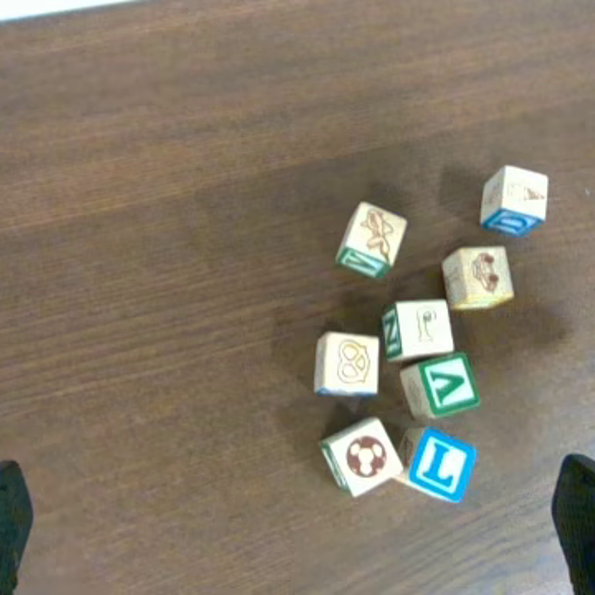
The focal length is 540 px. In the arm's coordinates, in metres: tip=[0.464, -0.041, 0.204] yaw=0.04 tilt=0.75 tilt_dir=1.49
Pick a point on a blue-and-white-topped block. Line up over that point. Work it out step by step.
Blue-and-white-topped block: pixel (438, 456)
Where the gripper would land: (247, 467)
Gap right in the image ≈ 0.099 m
Gap up in the image ≈ 0.007 m
Image right, in the arm's axes = (cos(yaw), sin(yaw)) = (cos(0.04), sin(0.04)) = (0.999, 0.040)
Image up, in the arm's axes = (-sin(yaw), cos(yaw)) = (-0.040, 0.999)
Move = gap right × image right + gap up × image up = 0.099 × (0.999, 0.040) + 0.007 × (-0.040, 0.999) = (0.099, 0.011) m
New position = tip + move = (0.464, -0.041) + (0.099, 0.011) = (0.563, -0.030) m
Length of the move = √(0.099² + 0.011²) = 0.100 m
Lined up before moving (within 0.02 m)? 0.100 ≥ 0.02, so no
